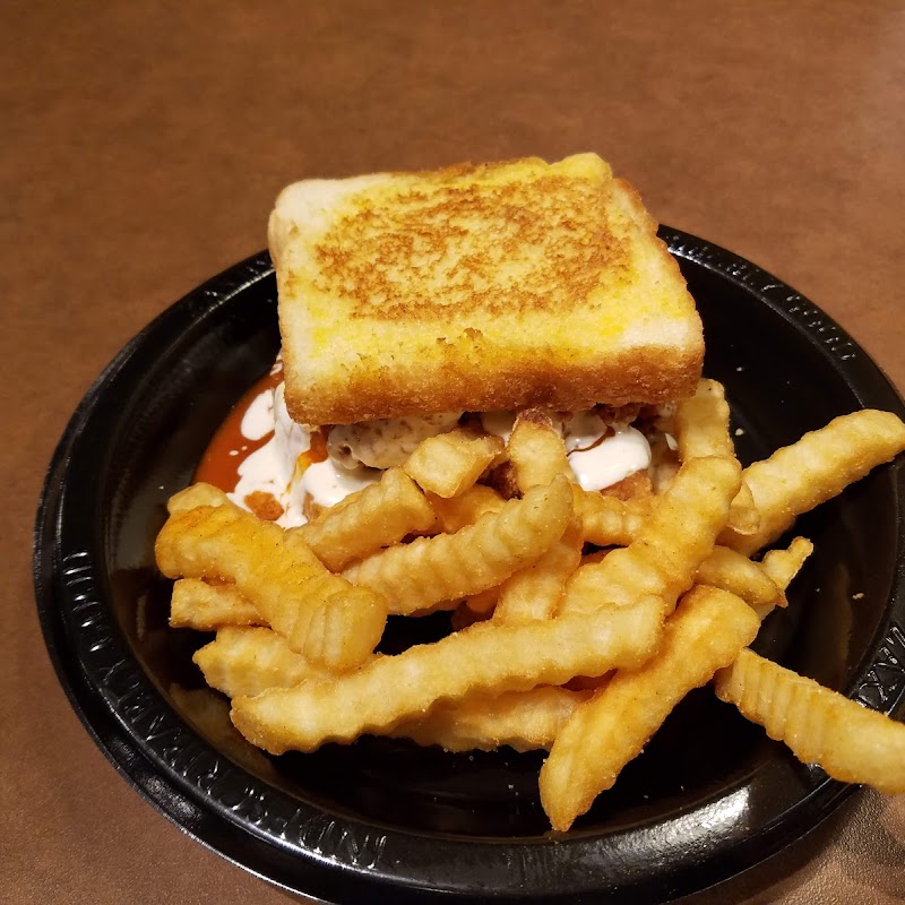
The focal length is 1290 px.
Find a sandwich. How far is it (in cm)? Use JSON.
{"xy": [473, 310], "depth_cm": 35.9}
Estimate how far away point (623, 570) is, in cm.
30.2
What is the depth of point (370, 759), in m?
0.329
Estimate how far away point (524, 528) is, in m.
0.292
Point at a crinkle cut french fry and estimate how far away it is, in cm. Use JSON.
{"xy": [449, 677], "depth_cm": 29.3}
